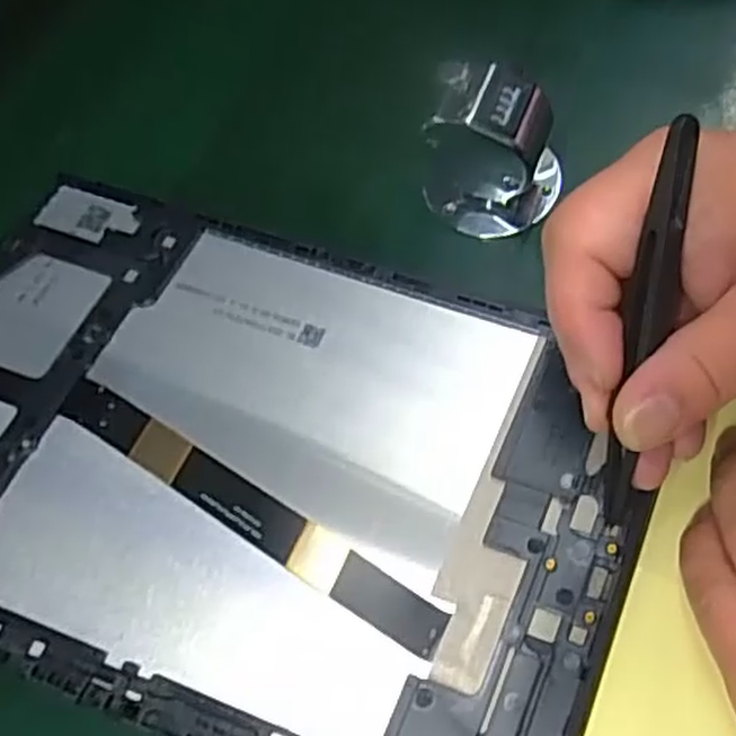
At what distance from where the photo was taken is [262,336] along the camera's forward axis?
0.938 feet

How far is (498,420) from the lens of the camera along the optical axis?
10.08 inches

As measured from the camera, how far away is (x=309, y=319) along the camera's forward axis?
0.935 feet

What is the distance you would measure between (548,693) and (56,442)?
0.169m

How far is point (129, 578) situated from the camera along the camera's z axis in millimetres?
259

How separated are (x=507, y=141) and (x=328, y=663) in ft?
0.574

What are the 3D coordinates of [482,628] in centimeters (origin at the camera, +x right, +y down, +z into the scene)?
(3.4, 7.1, 22.7)

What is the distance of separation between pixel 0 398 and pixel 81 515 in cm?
5.3

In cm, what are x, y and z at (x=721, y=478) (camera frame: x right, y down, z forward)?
(10.8, 3.3, 23.2)

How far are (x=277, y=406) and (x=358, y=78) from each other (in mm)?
273

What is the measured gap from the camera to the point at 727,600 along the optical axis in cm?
21.6

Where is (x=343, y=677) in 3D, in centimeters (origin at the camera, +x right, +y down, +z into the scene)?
(-0.4, 8.3, 23.3)

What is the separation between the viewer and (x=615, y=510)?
0.230 m

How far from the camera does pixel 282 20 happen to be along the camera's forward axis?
1.559 ft

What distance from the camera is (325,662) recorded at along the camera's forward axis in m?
0.236

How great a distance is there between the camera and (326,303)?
286 millimetres
